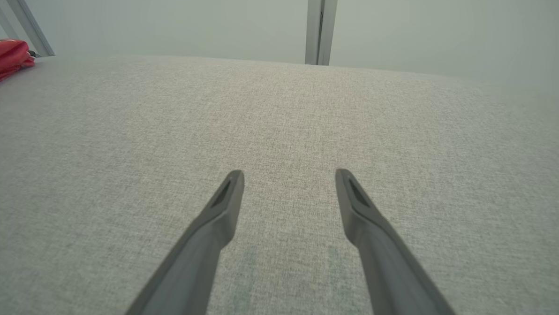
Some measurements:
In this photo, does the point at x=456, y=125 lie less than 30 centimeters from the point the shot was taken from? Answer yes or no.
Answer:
Yes.
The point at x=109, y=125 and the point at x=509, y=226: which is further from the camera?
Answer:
point at x=109, y=125
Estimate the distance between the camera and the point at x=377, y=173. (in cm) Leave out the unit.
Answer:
17.3
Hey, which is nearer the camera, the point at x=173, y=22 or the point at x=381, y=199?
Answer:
point at x=381, y=199
